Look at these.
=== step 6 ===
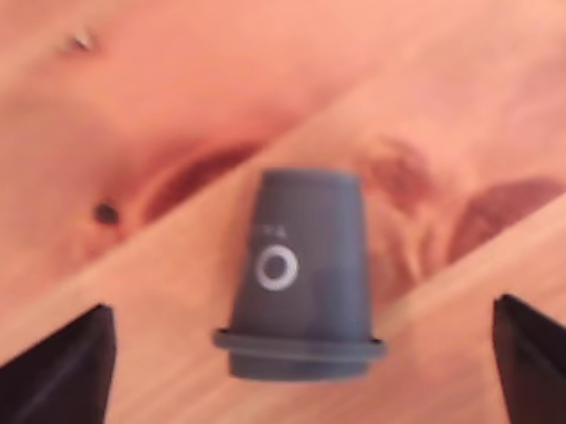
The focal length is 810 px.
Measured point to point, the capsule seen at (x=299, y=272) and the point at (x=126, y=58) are 8 cm apart.
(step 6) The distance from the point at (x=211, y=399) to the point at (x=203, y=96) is 8 cm.
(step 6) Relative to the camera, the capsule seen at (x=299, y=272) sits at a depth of 19 cm.
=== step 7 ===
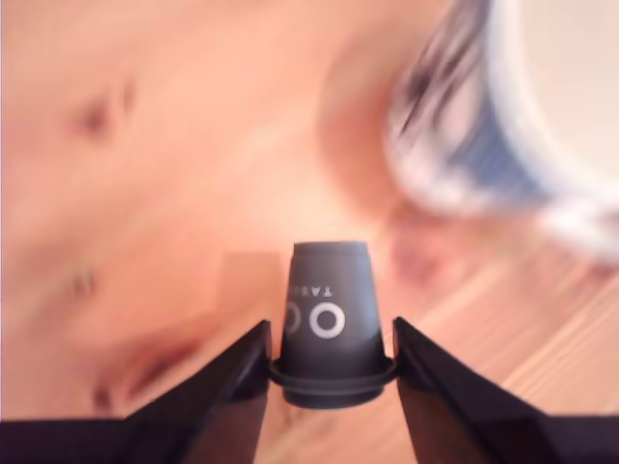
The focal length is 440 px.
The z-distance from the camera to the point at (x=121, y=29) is 18 cm.
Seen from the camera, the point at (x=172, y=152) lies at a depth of 18 cm.
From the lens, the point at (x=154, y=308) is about 18 cm away.
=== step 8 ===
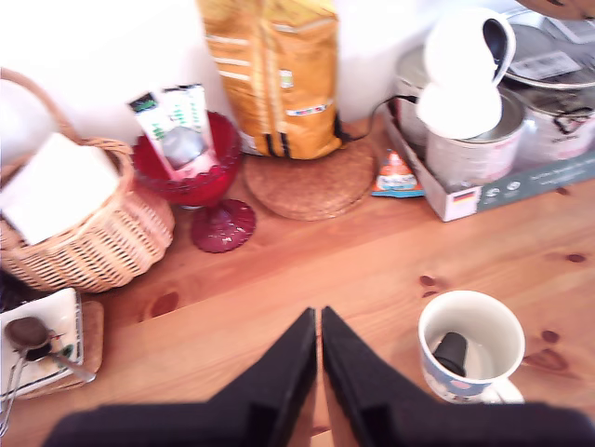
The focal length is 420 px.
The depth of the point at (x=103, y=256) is 51 cm.
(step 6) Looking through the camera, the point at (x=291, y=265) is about 19 cm away.
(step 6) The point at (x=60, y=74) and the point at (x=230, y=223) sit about 6 cm from each other.
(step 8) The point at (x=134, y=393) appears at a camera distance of 48 cm.
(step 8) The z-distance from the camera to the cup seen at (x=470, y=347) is 43 cm.
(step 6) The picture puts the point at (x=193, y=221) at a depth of 22 cm.
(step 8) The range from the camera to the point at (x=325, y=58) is 50 cm.
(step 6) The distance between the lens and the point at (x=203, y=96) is 22 cm.
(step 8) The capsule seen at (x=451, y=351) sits 41 cm from the camera.
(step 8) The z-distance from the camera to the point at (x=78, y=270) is 50 cm.
